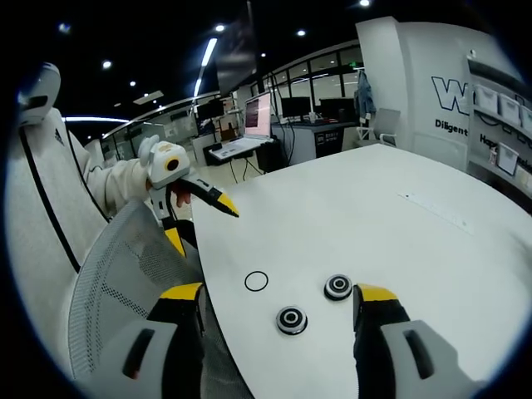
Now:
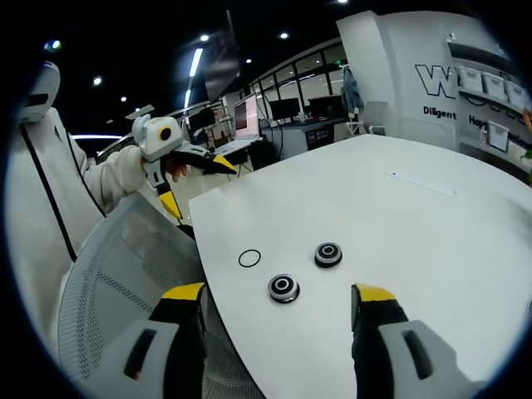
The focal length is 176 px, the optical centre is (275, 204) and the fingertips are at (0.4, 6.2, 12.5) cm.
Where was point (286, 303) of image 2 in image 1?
[293, 335]
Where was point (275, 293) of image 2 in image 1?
[283, 325]
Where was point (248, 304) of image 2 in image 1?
[255, 332]
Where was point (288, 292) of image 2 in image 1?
[297, 325]
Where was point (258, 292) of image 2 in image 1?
[265, 320]
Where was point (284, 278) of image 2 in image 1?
[293, 311]
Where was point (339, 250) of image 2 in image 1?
[350, 284]
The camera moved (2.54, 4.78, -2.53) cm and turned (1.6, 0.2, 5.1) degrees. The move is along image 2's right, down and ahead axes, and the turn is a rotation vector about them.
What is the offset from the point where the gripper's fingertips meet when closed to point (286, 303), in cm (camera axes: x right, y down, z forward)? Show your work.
Same point in image 1: (293, 335)
Lens distortion: too large to triangulate
Estimated depth ≈ 21.7 cm
Right of the camera ≈ 1.6 cm
Down from the camera ≈ 13.8 cm
From the fingertips = (right, down, depth) − fingertips = (1.6, 13.8, 21.7) − (0.4, 6.2, 12.5) = (1.2, 7.6, 9.2) cm
Would the fingertips close on that exact spot? no
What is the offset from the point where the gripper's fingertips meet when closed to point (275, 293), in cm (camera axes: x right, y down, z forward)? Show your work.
Same point in image 1: (283, 325)
Lens distortion: too large to triangulate
Estimated depth ≈ 21.9 cm
Right of the camera ≈ 0.1 cm
Down from the camera ≈ 12.1 cm
From the fingertips = (right, down, depth) − fingertips = (0.1, 12.1, 21.9) − (0.4, 6.2, 12.5) = (-0.3, 5.9, 9.4) cm
Would the fingertips close on that exact spot? no
